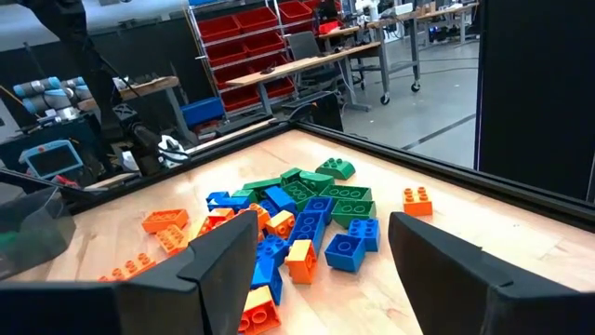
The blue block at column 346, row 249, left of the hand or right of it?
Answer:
right
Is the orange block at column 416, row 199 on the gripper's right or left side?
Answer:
right
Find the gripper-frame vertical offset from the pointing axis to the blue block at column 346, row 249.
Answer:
128 millimeters down
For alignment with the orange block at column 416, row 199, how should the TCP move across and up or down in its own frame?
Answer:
131 millimeters right and 106 millimeters down
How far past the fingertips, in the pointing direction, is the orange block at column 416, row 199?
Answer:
around 234 millimeters
